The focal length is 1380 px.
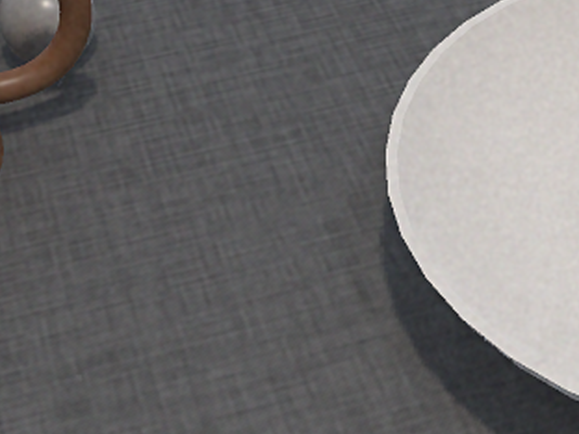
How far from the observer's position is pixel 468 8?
47.5 cm

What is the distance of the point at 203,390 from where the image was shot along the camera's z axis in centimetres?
36.7

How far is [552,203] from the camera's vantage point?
1.320ft

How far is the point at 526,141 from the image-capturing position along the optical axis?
1.347ft
